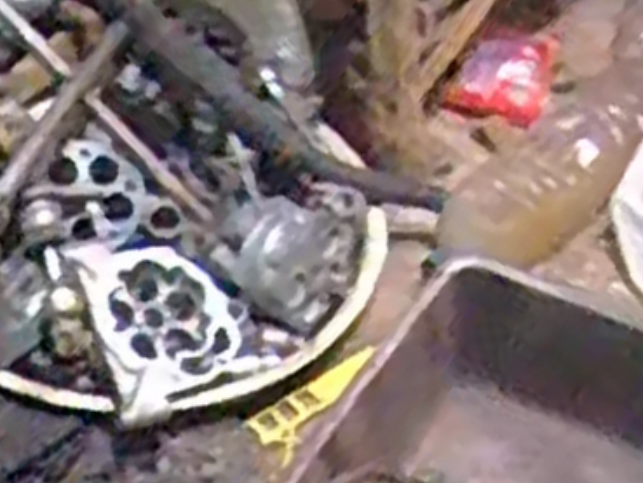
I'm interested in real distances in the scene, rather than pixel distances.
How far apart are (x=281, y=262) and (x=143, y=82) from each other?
19.9 cm

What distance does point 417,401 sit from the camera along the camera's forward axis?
93.0 centimetres

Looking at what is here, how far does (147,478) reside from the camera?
975 mm

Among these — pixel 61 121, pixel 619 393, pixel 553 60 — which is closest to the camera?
pixel 619 393

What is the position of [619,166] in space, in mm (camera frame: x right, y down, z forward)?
(254, -64, 1148)

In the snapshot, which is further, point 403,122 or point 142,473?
point 403,122

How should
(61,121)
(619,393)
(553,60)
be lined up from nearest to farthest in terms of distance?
(619,393) → (61,121) → (553,60)

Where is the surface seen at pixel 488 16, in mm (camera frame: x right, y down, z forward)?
(156, -210, 1264)

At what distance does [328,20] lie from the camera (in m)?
1.14

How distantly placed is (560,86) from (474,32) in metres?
0.10

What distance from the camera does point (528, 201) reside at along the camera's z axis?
113.1 centimetres

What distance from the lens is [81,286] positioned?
968 millimetres

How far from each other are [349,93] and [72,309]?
329 mm

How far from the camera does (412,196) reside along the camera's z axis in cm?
111.7

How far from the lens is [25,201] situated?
98.4cm

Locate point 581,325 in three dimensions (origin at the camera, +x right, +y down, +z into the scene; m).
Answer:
(0.182, 0.059, 0.942)

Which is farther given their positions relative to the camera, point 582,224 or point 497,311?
point 582,224

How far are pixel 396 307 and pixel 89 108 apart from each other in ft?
0.98

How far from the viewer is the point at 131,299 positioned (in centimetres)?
97.7

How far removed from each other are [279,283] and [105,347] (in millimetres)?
141

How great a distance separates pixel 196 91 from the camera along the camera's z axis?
1.08m

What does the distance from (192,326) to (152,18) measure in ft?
0.86
